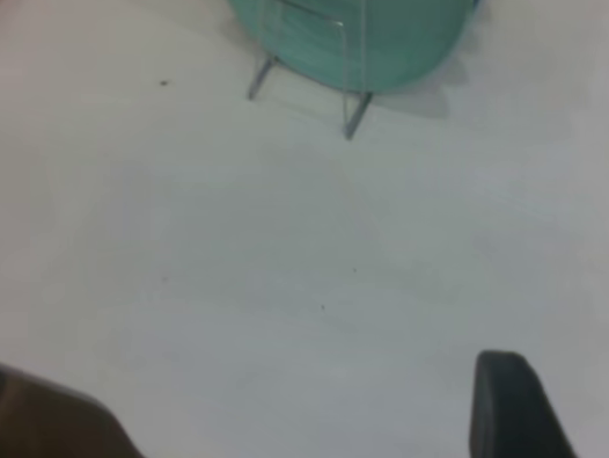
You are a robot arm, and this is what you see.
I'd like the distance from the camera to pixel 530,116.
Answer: around 21.8 inches
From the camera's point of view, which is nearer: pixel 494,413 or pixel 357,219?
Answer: pixel 494,413
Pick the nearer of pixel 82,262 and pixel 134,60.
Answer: pixel 82,262
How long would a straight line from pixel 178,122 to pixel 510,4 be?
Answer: around 12.1 inches
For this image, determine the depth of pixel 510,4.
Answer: around 24.2 inches
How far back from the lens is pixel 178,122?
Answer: around 21.1 inches
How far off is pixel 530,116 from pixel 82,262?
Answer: around 13.9 inches
